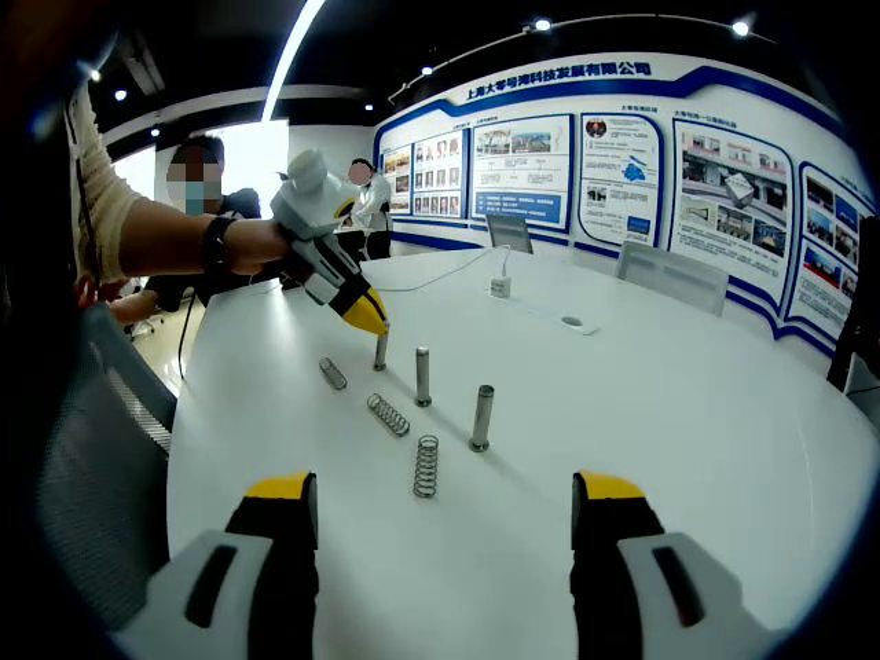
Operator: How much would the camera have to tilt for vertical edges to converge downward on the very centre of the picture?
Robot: about 66 deg
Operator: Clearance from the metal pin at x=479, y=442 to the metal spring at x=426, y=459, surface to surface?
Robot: about 2.4 cm
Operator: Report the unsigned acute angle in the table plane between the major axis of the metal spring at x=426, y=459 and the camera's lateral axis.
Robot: about 87 deg
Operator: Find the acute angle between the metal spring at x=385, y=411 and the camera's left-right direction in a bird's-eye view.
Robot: about 49 deg
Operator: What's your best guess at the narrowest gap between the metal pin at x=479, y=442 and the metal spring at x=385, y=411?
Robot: about 5.2 cm
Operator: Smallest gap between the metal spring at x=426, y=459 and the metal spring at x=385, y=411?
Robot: about 1.5 cm
